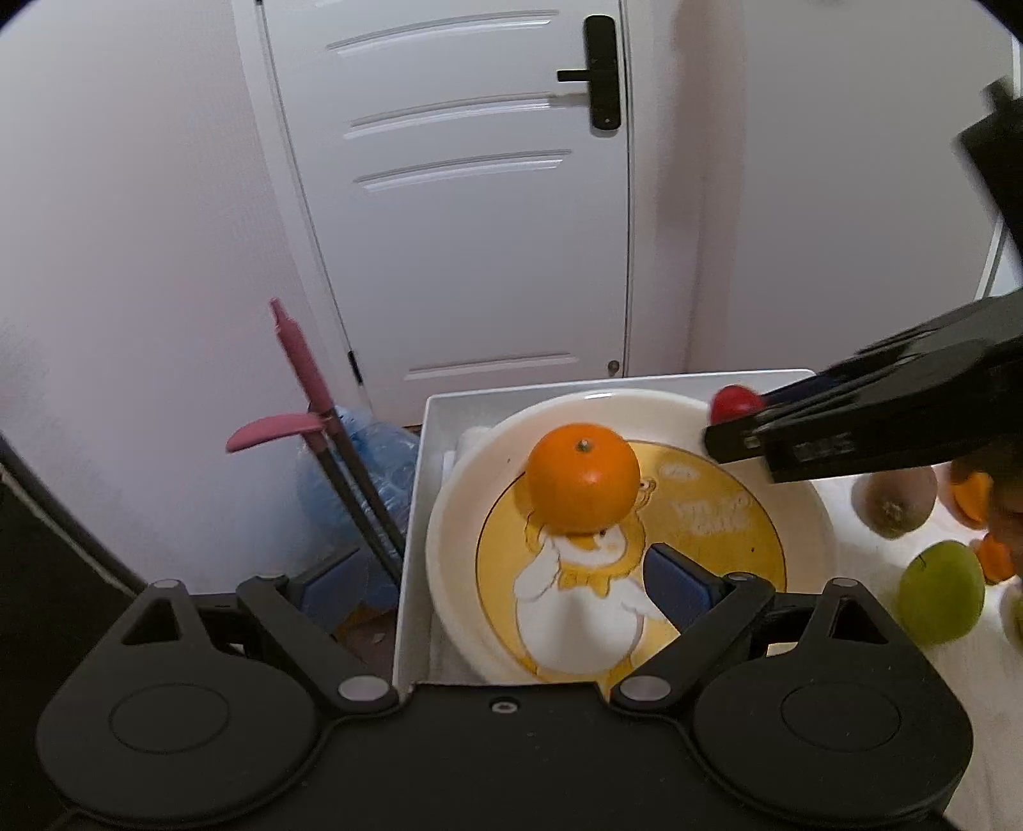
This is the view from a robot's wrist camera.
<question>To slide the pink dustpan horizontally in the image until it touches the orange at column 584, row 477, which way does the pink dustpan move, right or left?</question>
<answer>right</answer>
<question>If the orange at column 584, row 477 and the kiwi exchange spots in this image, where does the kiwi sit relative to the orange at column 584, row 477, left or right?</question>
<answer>left</answer>
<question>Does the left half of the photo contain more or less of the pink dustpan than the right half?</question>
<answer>more</answer>
